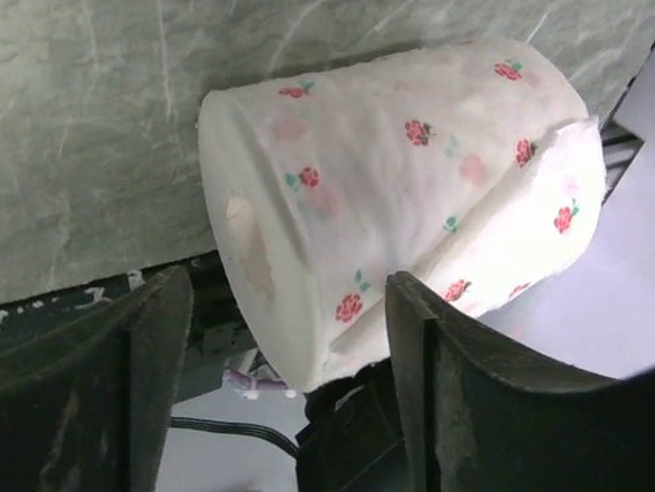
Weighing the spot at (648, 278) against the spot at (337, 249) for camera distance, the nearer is the spot at (337, 249).
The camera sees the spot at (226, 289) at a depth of 27 centimeters.
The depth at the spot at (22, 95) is 16 centimeters.
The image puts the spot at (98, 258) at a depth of 22 centimeters.
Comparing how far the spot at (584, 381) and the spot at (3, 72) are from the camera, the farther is the spot at (3, 72).
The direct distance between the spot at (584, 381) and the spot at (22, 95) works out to 17 centimeters.
